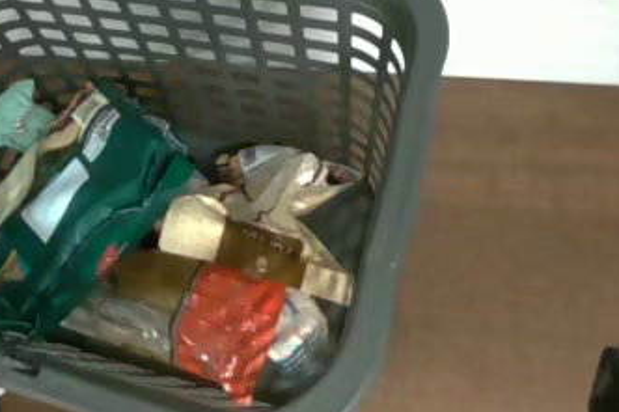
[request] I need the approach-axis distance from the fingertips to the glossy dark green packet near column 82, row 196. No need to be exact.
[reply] That'd be 13in.
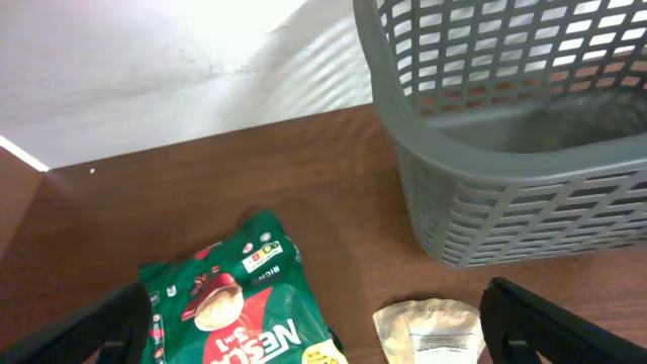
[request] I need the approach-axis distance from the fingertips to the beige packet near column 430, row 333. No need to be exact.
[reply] That'd be 6in.
